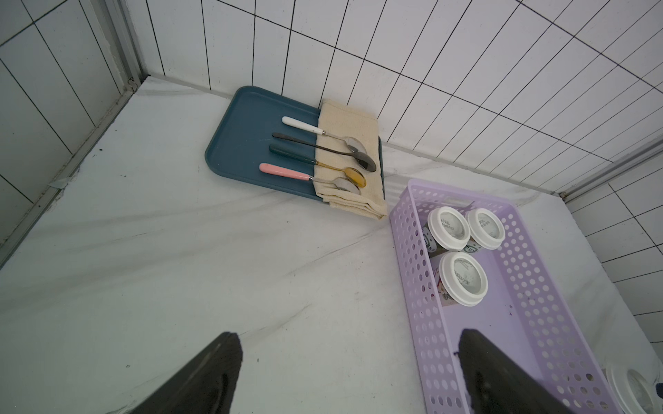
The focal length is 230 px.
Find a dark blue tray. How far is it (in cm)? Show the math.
Pixel: (238, 148)
Endpoints: (218, 126), (314, 150)
Size in the image = √((314 - 218)² + (150 - 126)²) = 99 px
True size ≈ 17.0 cm
Distance = focal length × true size / size in the image = 230 × 17.0 / 99 = 39.5 cm
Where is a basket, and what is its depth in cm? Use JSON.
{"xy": [521, 315], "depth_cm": 41.4}
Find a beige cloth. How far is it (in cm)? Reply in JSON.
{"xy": [342, 119], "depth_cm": 49.5}
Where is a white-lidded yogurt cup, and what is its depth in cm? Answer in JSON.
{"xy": [445, 230], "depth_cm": 35.1}
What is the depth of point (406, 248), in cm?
36.7
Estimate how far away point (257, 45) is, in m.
0.414
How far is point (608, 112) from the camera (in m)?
0.539
